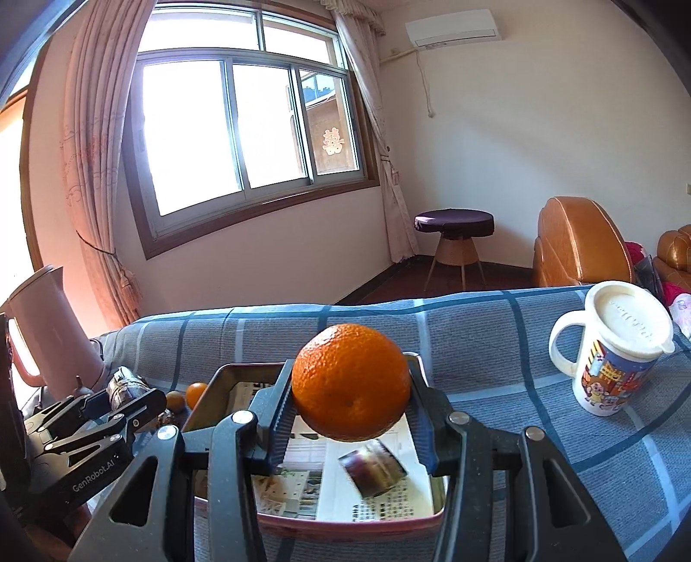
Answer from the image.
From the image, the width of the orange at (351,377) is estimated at 4 cm.
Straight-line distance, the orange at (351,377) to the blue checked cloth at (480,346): 20 cm.
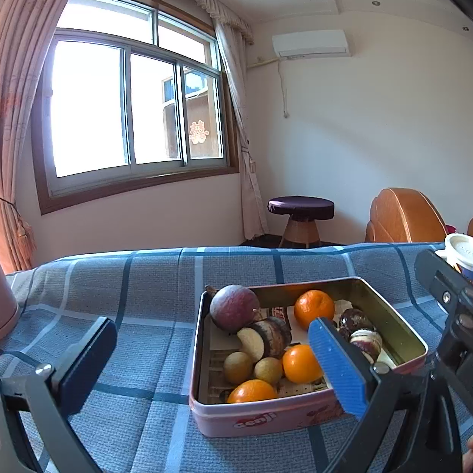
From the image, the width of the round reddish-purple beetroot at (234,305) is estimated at 5 cm.
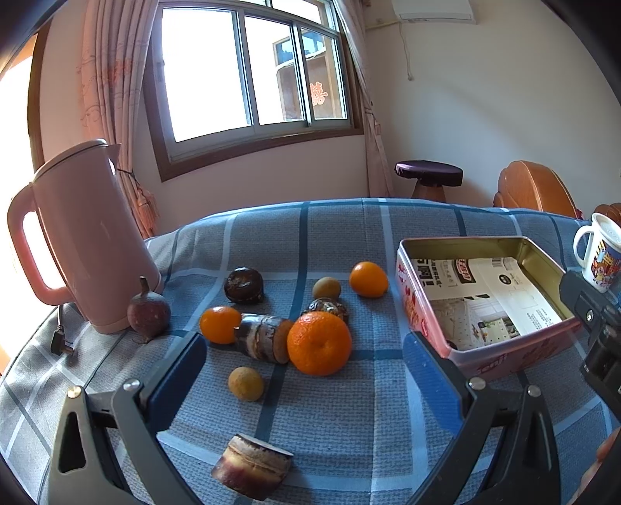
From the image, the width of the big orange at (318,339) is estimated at 5 cm.
